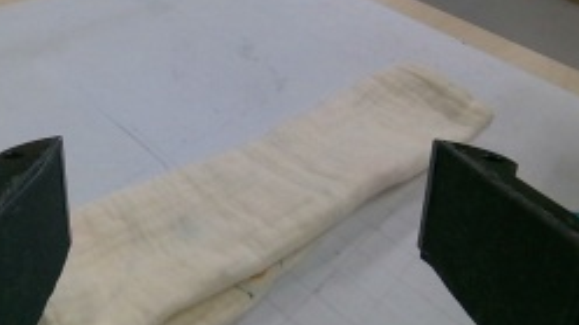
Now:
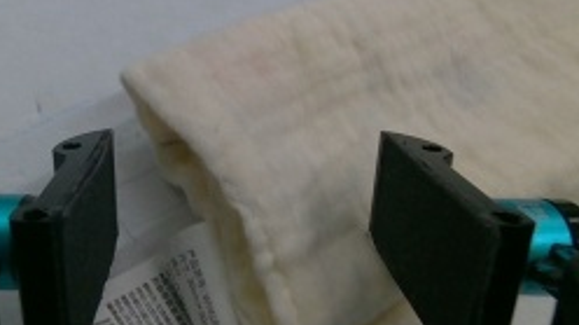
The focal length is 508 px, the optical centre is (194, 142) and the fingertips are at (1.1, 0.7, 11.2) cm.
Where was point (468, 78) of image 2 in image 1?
[187, 227]
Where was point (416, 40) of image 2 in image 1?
[158, 211]
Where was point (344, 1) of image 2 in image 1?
[116, 195]
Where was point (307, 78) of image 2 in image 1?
[93, 239]
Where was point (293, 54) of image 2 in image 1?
[85, 228]
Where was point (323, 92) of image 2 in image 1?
[103, 245]
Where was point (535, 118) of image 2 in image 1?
[218, 242]
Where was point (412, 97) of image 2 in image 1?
[156, 241]
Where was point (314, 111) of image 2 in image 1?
[98, 256]
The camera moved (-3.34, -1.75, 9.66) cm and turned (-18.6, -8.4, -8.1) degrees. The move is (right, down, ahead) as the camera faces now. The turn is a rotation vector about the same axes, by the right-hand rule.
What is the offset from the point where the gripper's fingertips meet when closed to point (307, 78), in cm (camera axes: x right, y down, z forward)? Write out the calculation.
In image 1: (93, 239)
Lens distortion: small
Without the rotation = (93, 239) rotated by (18.6, 8.4, 8.1) degrees = (169, 63)
Shift in x = 169 - 307 = -138 px
Pixels from centre = 169 - 194 = -25 px
Depth = (focal length · move right - pixels from centre · move ahead) / shift = (508 · (-3.34) - (-25) · 9.66) / (-138) = (-1696.72 - (-241.5)) / (-138) = -1455.22 / (-138) = 10.5 cm
Right of the camera = (x - centre x) · depth / focal length = (307 - 194) · 10.5 / 508 = 2.3 cm
Down from the camera = (y - centre y) · depth / focal length = (78 - 142) · 10.5 / 508 = -1.3 cm
Offset = (right, down, depth) - fingertips = (2.3, -1.3, 10.5) - (1.1, 0.7, 11.2) = (1.2, -2.0, -0.7) cm
Between the fingers? no
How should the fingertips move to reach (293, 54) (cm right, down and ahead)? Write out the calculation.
In image 1: (85, 228)
Lens distortion: small
Without the rotation = (85, 228) rotated by (18.6, 8.4, 8.1) degrees = (162, 51)
Shift in x = 162 - 293 = -131 px
Pixels from centre = 162 - 194 = -32 px
Depth = (focal length · move right - pixels from centre · move ahead) / shift = (508 · (-3.34) - (-32) · 9.66) / (-131) = (-1696.72 - (-309.12)) / (-131) = -1387.6 / (-131) = 10.6 cm
Right of the camera = (x - centre x) · depth / focal length = (293 - 194) · 10.6 / 508 = 2.1 cm
Down from the camera = (y - centre y) · depth / focal length = (54 - 142) · 10.6 / 508 = -1.8 cm
Offset = (right, down, depth) - fingertips = (2.1, -1.8, 10.6) - (1.1, 0.7, 11.2) = (1.0, -2.5, -0.6) cm
Between the fingers? no
